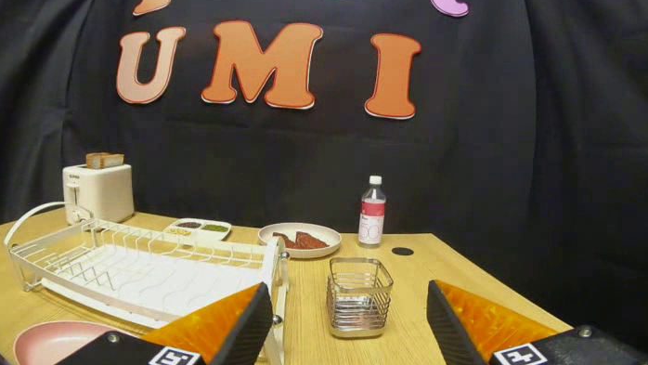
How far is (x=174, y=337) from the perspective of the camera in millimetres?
91

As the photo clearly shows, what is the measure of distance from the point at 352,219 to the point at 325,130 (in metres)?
0.311

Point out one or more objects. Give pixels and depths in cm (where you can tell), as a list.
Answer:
- pink plate (57,341)
- wire basket (358,294)
- white dish rack (145,267): 43.7 cm

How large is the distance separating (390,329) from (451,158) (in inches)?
27.04

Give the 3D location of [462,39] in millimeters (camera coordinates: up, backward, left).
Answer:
(546, -834, -459)

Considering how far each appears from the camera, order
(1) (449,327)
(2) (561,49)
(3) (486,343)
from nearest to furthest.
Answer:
(3) (486,343), (1) (449,327), (2) (561,49)

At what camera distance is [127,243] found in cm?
52.3

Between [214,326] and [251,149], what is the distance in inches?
31.37

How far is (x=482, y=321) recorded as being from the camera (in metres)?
0.097

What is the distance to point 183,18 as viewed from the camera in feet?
2.606

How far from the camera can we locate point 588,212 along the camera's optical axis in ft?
2.100

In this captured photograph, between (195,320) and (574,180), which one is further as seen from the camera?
(574,180)

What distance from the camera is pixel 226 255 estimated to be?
54.4 centimetres

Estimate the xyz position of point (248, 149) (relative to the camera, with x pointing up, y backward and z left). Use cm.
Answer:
(10.9, -86.3, 22.2)

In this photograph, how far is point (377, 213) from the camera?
69.9 cm

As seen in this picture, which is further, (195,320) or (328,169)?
(328,169)

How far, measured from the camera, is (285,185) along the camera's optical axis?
88.0 cm

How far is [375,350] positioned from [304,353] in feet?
0.267
